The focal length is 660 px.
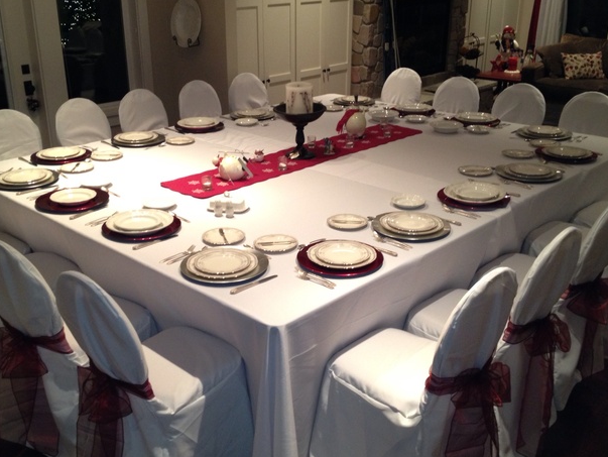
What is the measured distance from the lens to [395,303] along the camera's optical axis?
82.8 inches

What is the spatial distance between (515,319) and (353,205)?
817 mm

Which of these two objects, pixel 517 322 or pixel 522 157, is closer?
pixel 517 322

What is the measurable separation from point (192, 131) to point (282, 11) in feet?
6.75

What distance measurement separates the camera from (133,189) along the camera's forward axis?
8.80 feet

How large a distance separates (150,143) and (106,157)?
0.94ft

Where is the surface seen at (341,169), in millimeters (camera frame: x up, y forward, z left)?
(258, 2898, -164)

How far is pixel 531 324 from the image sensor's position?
1.94m

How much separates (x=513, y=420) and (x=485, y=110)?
17.6 ft

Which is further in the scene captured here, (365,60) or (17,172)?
(365,60)

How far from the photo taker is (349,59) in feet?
19.7

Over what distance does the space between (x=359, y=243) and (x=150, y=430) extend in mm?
830

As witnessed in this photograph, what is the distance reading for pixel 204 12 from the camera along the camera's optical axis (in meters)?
4.78

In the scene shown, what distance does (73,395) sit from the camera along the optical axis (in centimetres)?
203

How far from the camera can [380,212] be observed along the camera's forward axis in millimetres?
2423

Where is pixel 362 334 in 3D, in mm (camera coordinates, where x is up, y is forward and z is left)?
(-326, 2025, -180)

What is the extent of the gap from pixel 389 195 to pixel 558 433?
106cm

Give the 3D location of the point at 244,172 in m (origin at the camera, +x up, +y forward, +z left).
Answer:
(0.24, 2.74, 0.25)

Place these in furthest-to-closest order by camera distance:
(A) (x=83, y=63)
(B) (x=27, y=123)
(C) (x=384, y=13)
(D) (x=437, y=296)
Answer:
(C) (x=384, y=13) → (A) (x=83, y=63) → (B) (x=27, y=123) → (D) (x=437, y=296)

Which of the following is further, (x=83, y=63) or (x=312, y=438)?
(x=83, y=63)

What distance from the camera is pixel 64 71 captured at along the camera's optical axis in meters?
4.42

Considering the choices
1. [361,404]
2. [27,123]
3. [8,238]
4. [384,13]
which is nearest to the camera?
[361,404]

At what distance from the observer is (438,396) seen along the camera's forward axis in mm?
1740
